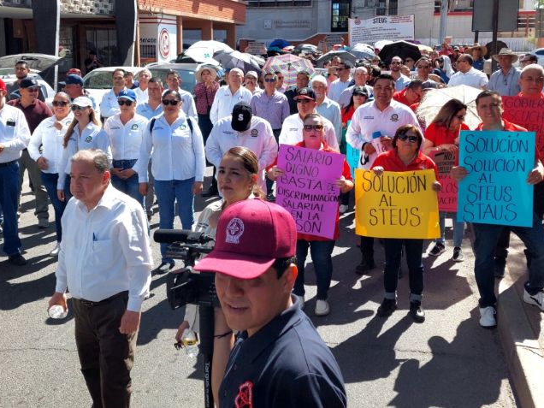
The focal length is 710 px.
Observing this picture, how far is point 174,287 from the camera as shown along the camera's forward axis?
9.59 ft

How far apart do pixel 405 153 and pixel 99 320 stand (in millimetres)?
3336

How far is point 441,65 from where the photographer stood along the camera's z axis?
73.3 feet

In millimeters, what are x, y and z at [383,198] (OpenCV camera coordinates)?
(1009, -54, 6511)

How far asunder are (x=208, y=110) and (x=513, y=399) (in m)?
8.78

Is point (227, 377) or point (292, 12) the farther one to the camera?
point (292, 12)

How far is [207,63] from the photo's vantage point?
21.8 meters

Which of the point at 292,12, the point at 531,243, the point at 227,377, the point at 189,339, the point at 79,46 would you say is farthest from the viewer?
the point at 292,12

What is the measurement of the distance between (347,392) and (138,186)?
4.11m

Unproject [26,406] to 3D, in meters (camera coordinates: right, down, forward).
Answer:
(-1.67, 1.38, 4.77)

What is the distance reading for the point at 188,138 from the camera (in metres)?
7.55

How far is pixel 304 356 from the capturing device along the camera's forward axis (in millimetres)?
2019

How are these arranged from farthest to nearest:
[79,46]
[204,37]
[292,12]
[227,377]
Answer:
1. [292,12]
2. [204,37]
3. [79,46]
4. [227,377]

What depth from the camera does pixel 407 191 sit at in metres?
6.46

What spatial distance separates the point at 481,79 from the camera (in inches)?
474

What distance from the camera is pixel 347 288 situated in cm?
738

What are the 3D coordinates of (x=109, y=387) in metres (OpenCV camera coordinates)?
(-0.95, 1.07, 4.12)

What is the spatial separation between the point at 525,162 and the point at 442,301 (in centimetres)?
159

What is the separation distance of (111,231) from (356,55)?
30.1 m

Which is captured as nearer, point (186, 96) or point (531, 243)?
point (531, 243)

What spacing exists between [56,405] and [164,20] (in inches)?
1213

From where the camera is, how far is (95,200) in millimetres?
4273

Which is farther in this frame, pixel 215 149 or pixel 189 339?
pixel 215 149
